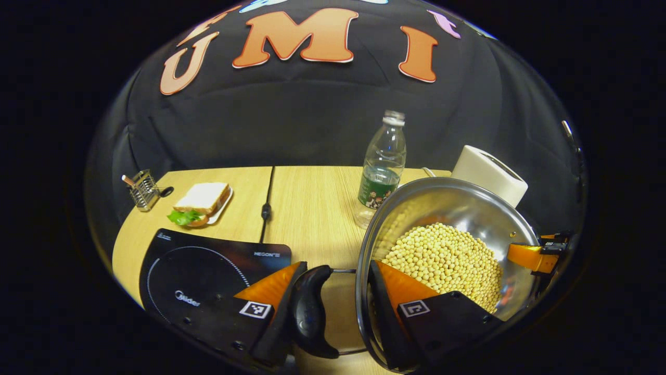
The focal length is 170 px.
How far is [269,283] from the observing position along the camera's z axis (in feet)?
0.303

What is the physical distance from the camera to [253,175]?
458 mm

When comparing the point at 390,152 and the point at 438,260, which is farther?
the point at 390,152

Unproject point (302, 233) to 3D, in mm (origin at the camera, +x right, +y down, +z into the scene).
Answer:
(-52, 92, 285)

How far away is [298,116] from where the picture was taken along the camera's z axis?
0.449 m

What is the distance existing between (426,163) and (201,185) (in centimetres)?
74.6

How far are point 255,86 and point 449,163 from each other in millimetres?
783

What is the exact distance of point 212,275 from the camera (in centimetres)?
13.4

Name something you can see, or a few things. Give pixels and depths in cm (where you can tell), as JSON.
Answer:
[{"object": "black handle", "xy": [309, 308], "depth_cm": 7.6}, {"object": "plate", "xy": [220, 208], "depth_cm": 30.0}, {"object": "water bottle", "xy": [382, 177]}, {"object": "black induction cooktop", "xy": [197, 265]}, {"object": "wire rack", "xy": [143, 187]}, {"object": "steel pot", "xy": [442, 205], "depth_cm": 20.0}]

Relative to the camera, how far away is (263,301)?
0.223 feet

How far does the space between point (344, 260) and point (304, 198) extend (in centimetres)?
18.7

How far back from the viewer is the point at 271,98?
402mm

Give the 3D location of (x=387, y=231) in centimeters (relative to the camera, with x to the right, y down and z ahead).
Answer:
(6.3, 5.6, 17.5)

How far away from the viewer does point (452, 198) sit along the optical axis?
193 mm

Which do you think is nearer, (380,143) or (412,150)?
(380,143)

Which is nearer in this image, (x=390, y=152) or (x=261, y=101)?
(x=390, y=152)

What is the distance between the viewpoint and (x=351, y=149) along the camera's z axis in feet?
1.751

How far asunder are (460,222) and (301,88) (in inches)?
20.31
